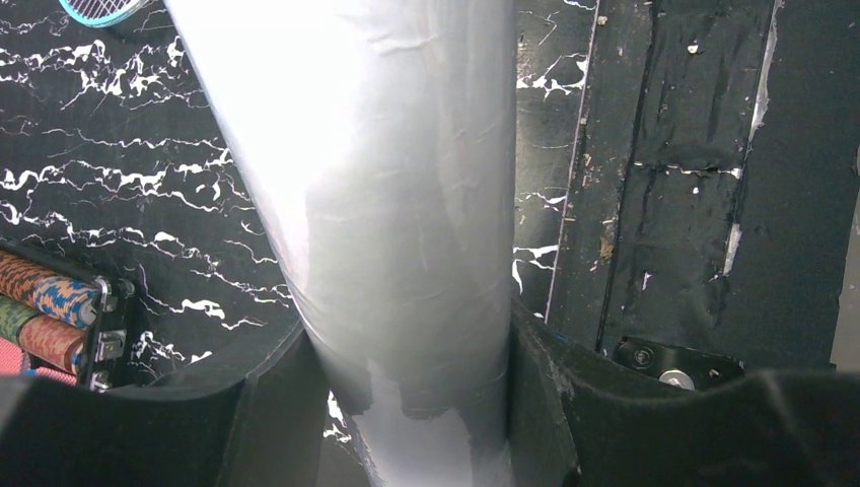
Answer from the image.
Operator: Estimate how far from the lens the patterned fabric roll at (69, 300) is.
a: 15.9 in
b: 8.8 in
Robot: a
